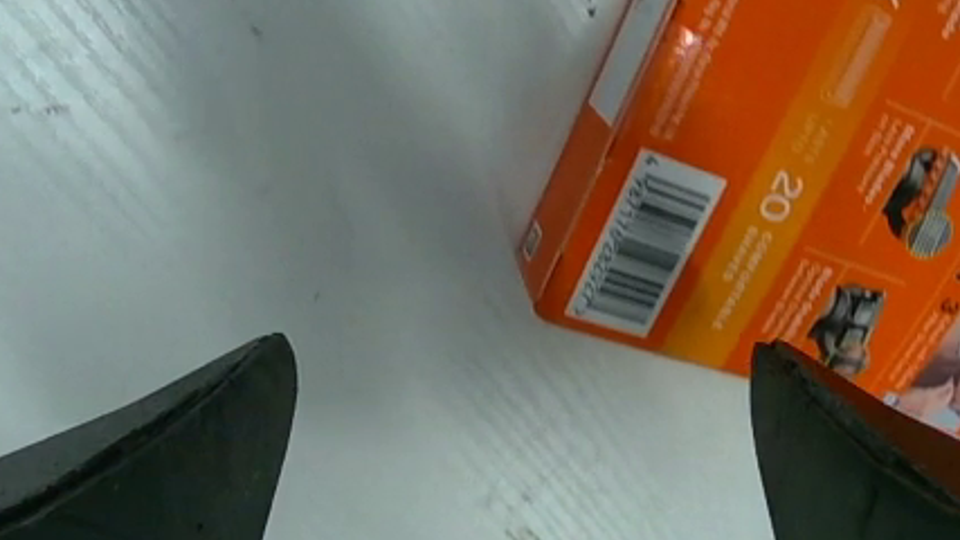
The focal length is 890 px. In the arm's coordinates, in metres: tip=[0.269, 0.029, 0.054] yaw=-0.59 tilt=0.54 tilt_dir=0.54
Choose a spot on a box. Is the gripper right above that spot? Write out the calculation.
Box: at (877, 140)
Spot straight below the gripper: (484, 256)
Offset right in the picture ≈ 0.071 m
Offset up in the picture ≈ 0.028 m
Picture right, in the arm's axes = (cos(yaw), sin(yaw)) = (cos(-0.59), sin(-0.59)) = (0.831, -0.556)
Picture up, in the arm's axes = (-sin(yaw), cos(yaw)) = (0.556, 0.831)
Move = offset right × picture right + offset up × picture up = 0.071 × (0.831, -0.556) + 0.028 × (0.556, 0.831) = (0.075, -0.016) m
New position = tip + move = (0.269, 0.029) + (0.075, -0.016) = (0.344, 0.013) m
Length of the move = √(0.075² + (-0.016)²) = 0.077 m
Lined up (within 0.02 m)? 0.077 ≥ 0.02, so no
